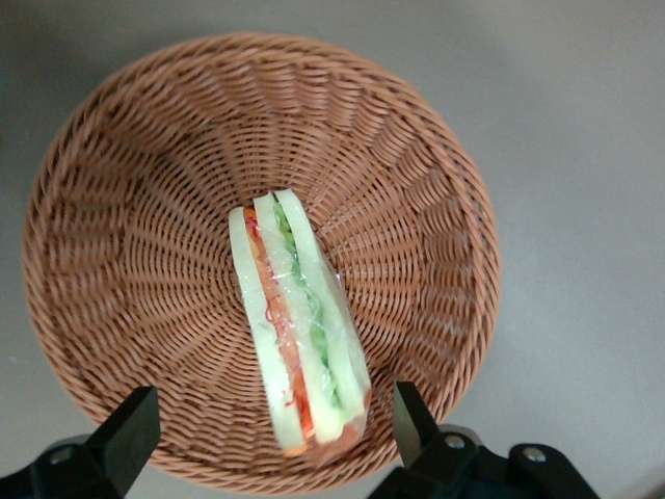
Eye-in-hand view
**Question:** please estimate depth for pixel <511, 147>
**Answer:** 286 mm

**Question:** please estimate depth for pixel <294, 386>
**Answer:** 203 mm

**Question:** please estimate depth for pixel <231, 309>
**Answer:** 295 mm

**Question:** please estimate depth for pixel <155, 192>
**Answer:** 275 mm

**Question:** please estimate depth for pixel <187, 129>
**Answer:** 262 mm

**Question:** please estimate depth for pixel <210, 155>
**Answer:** 272 mm

